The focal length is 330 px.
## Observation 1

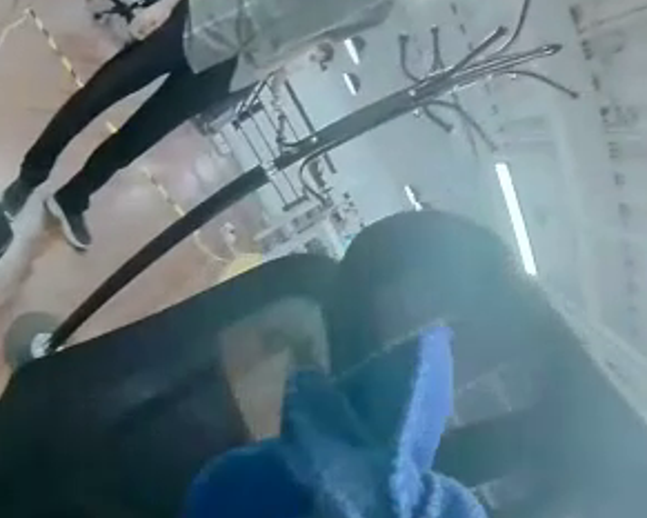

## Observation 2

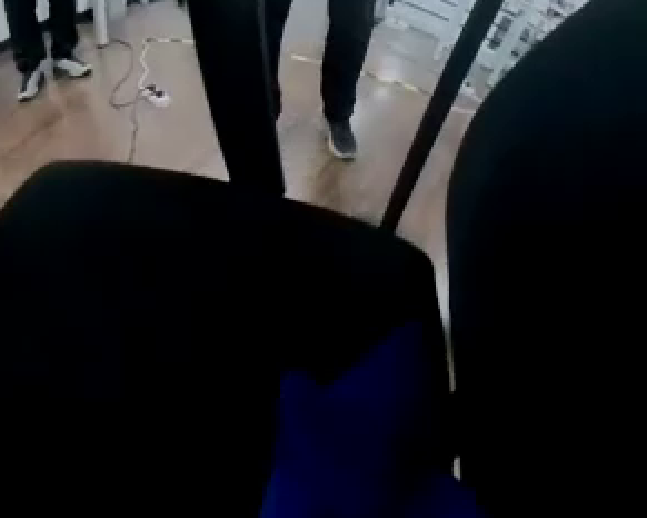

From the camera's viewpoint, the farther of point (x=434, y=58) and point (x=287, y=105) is point (x=434, y=58).
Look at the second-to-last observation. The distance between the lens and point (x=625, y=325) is 2.32 m.
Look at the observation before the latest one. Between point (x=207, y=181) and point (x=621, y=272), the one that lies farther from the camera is point (x=207, y=181).
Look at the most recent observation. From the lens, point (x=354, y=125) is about 1.61 m away.
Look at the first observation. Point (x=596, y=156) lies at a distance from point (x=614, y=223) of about 0.58 m.
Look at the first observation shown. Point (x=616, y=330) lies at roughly 2.35 m from the camera.
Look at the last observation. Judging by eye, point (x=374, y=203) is 1.24 m from the camera.
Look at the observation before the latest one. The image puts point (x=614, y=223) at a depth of 2.14 m.
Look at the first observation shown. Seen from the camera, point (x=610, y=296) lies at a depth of 2.30 m.
